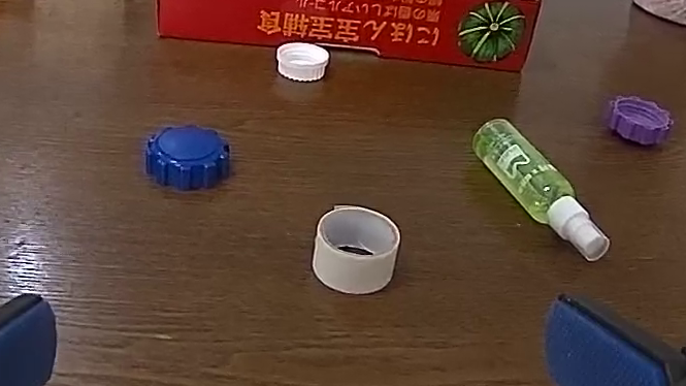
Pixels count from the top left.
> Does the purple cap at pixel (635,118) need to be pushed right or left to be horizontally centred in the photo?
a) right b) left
b) left
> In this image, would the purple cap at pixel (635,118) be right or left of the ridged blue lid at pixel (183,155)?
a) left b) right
b) right
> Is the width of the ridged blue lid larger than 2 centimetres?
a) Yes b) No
a) Yes
